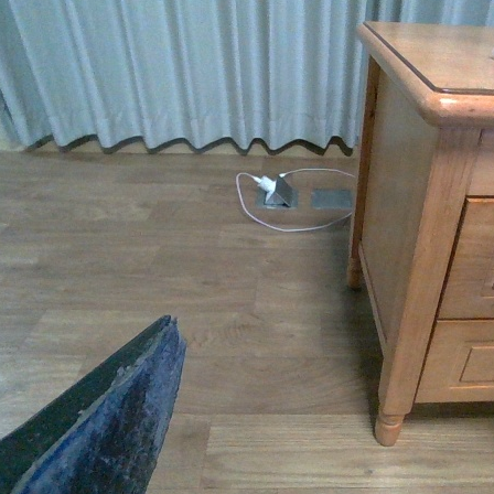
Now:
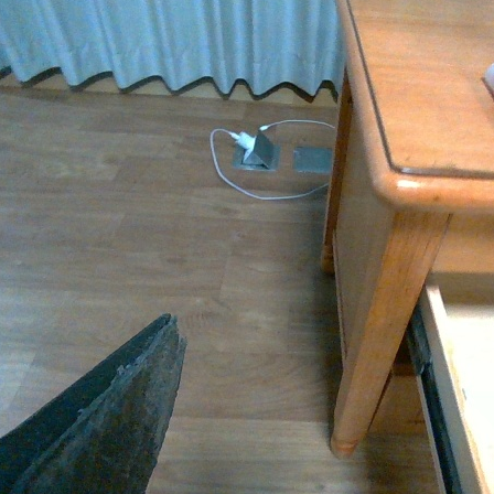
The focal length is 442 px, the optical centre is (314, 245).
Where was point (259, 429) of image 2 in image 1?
[303, 422]
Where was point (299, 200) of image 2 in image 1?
[320, 230]
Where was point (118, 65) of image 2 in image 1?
[148, 129]
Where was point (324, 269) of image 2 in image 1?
[351, 285]
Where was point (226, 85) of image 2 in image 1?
[245, 142]
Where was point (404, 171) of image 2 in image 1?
[444, 91]
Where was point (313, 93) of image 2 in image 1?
[324, 146]
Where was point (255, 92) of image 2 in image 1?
[271, 147]
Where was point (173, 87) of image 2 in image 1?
[197, 146]
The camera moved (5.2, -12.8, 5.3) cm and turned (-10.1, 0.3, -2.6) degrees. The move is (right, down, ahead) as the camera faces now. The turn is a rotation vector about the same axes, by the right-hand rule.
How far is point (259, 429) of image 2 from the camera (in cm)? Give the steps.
In image 1: (303, 422)
Lens distortion: small
With the camera's turn undone = (303, 422) rotated by (10.1, -0.3, 2.6) degrees = (295, 336)
Parallax in y = 336 − 429 = -93 px
Pixels from centre = 336 − 245 = 91 px
Depth = (focal length × move down − pixels from centre × move ahead) ÷ parallax = (442 × (-12.8) − 91 × 5.3) ÷ (-93) = (-5657.6 − 482.3) ÷ (-93) = -6139.9 ÷ (-93) = 66.0 cm
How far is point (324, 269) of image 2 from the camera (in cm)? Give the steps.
In image 1: (351, 285)
Lens distortion: small
With the camera's turn undone = (351, 285) rotated by (10.1, -0.3, 2.6) degrees = (349, 208)
Parallax in y = 208 − 269 = -61 px
Pixels from centre = 208 − 245 = -37 px
Depth = (focal length × move down − pixels from centre × move ahead) ÷ parallax = (442 × (-12.8) − (-37) × 5.3) ÷ (-61) = (-5657.6 − (-196.1)) ÷ (-61) = -5461.5 ÷ (-61) = 89.5 cm
